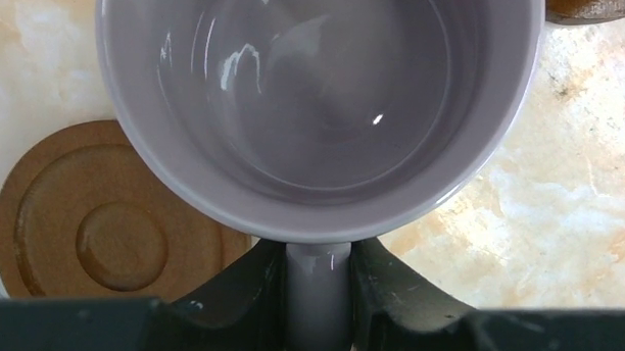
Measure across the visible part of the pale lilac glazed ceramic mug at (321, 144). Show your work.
True size ≈ 7.4 cm
Edge pixels: (134, 144), (496, 144)
Size in pixels = 496 - 134 = 362 px
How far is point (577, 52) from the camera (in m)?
0.179
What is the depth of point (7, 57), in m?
0.185
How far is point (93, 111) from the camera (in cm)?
18.7
